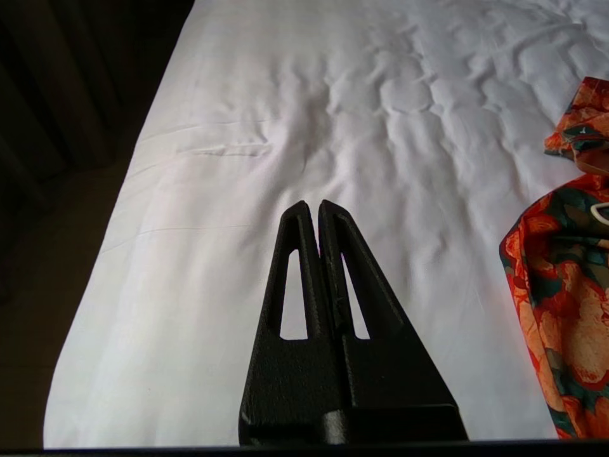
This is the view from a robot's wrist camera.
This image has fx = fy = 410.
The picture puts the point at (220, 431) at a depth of twenty-seven centimetres.
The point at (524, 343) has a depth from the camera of thirty-one centimetres.
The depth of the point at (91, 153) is one hundred twenty-two centimetres.
